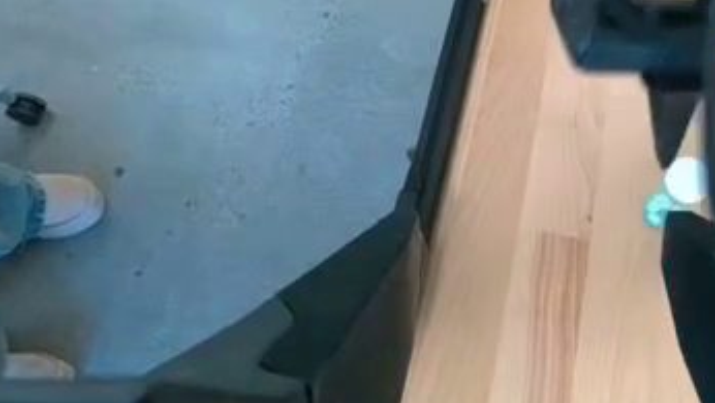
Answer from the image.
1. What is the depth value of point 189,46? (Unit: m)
1.435 meters
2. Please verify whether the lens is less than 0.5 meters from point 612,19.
yes
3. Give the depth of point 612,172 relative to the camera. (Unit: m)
0.434 meters
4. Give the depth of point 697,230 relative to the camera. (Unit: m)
0.091 meters
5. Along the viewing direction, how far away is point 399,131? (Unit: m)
1.318 meters
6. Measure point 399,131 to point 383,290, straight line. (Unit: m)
1.244 meters
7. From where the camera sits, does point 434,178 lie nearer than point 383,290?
no
